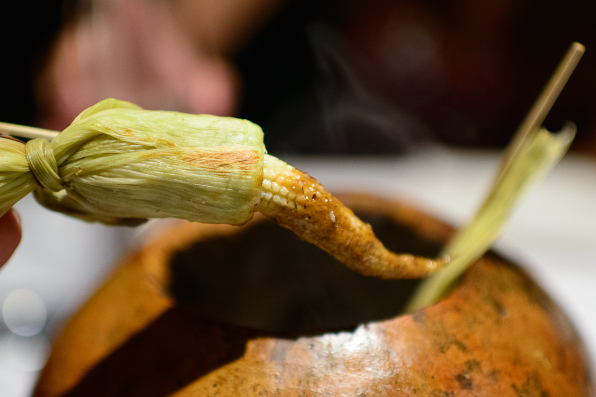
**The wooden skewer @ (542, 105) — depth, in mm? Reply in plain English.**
The range from the camera to the wooden skewer @ (542, 105) is 266 mm.

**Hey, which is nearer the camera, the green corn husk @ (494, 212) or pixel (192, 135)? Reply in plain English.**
For the green corn husk @ (494, 212) versus pixel (192, 135), closer to the camera is pixel (192, 135).

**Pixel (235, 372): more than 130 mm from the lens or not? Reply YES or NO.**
YES

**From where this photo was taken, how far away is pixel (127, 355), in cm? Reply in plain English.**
The camera sees pixel (127, 355) at a depth of 25.1 cm.

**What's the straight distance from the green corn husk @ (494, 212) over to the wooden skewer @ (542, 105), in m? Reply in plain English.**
distance from the green corn husk @ (494, 212) to the wooden skewer @ (542, 105) is roughly 0.041 m

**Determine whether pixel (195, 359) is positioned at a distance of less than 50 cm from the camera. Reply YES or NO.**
YES

